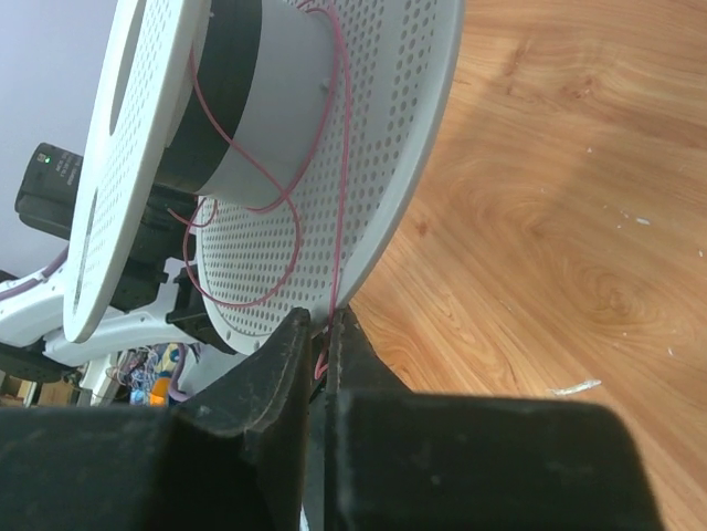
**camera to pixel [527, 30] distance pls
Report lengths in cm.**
Somewhere near 42.0 centimetres.

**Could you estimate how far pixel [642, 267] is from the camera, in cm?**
The camera is 27.4 centimetres from pixel [642, 267].

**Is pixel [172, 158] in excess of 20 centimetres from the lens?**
nope

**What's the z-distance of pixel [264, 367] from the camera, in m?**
Somewhere near 0.094 metres.

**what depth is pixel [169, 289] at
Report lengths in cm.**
48.8 centimetres from the camera.

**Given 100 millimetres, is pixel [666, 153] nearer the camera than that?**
nope

